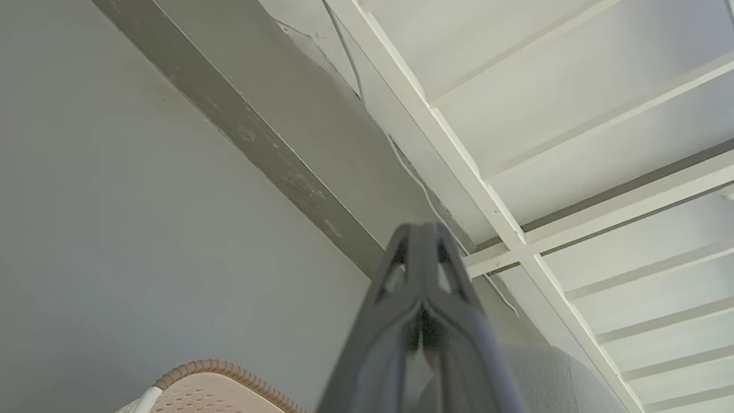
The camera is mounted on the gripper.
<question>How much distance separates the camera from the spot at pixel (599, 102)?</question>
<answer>0.929 m</answer>
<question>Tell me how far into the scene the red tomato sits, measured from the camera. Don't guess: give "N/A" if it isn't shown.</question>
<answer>N/A</answer>
